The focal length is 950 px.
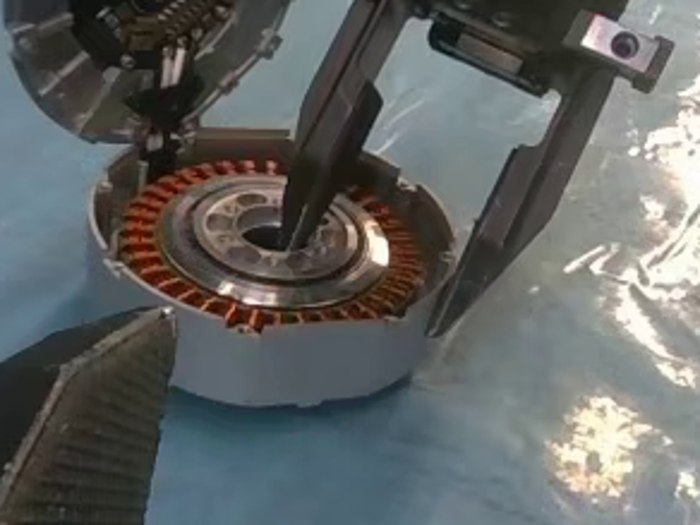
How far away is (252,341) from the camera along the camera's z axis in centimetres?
21.2

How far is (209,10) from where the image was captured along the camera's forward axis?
0.822 ft

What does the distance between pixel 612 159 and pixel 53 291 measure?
0.688 feet

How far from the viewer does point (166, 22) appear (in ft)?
0.79

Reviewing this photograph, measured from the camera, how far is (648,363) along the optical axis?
0.25 m

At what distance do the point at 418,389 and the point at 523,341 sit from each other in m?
0.04

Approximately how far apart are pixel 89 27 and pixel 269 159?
77 mm

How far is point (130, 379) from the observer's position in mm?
89

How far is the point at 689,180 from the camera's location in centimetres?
34.7

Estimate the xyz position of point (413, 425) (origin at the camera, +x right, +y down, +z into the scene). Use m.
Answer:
(0.016, 0.039, 0.227)

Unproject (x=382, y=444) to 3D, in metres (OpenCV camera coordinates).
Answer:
(0.008, 0.042, 0.221)

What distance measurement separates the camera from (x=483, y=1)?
218 mm

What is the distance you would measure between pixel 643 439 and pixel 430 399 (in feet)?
0.17

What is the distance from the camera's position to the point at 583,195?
33.1cm

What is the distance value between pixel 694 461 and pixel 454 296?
6.9 centimetres

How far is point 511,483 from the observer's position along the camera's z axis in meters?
0.21

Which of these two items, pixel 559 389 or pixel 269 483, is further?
pixel 559 389

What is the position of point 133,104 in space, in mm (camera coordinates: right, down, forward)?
(-55, -41, 246)

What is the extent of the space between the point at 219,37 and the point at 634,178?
0.17 metres
